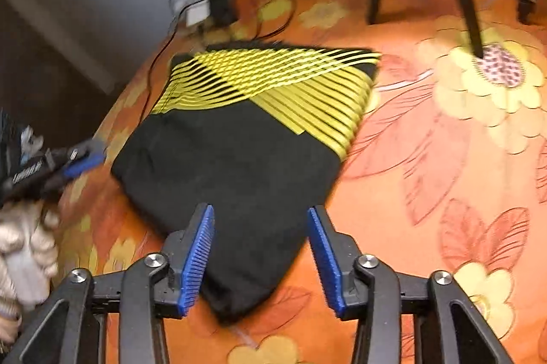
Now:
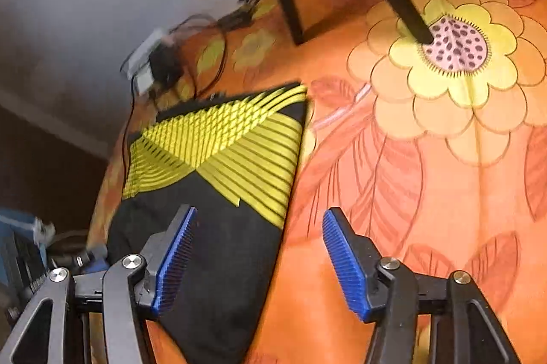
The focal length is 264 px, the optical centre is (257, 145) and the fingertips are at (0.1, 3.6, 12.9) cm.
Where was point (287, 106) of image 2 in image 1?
[362, 64]
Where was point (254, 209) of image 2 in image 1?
[317, 139]
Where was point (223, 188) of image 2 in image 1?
[283, 117]
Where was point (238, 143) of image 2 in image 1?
[306, 83]
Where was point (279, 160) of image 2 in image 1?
[349, 103]
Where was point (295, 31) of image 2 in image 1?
[372, 12]
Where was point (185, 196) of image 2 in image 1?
[234, 119]
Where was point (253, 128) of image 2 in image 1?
[324, 74]
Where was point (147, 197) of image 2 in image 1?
[184, 115]
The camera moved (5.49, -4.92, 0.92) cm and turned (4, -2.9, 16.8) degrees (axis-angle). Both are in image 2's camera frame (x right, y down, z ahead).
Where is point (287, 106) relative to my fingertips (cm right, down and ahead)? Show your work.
In image 1: (362, 64)
Lens distortion: too large to triangulate
Depth by eye ≈ 19.4 cm
Right of the camera = (x - centre x) * depth / focal length = (287 - 257) * 19.4 / 264 = 2.2 cm
Down from the camera = (y - centre y) * depth / focal length = (106 - 145) * 19.4 / 264 = -2.9 cm
Offset = (right, down, depth) - fingertips = (2.2, -2.9, 19.4) - (0.1, 3.6, 12.9) = (2.1, -6.5, 6.5) cm
Between the fingers? no
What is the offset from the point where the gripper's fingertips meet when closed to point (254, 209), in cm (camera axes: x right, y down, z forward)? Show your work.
In image 1: (317, 139)
Lens distortion: small
Without the rotation = (317, 139) rotated by (-4, 2.9, -16.8) degrees = (329, 138)
Parallax in x = 329 - 254 = 75 px
Pixels from centre = 329 - 257 = 72 px
Depth = (focal length * move right - pixels from centre * move ahead) / parallax = (264 * 5.49 - 72 * 0.92) / 75 = (1449.36 - 66.24) / 75 = 1383.12 / 75 = 18.4 cm
Right of the camera = (x - centre x) * depth / focal length = (254 - 257) * 18.4 / 264 = -0.2 cm
Down from the camera = (y - centre y) * depth / focal length = (209 - 145) * 18.4 / 264 = 4.5 cm
Offset = (right, down, depth) - fingertips = (-0.2, 4.5, 18.4) - (0.1, 3.6, 12.9) = (-0.3, 0.9, 5.5) cm
Between the fingers? no
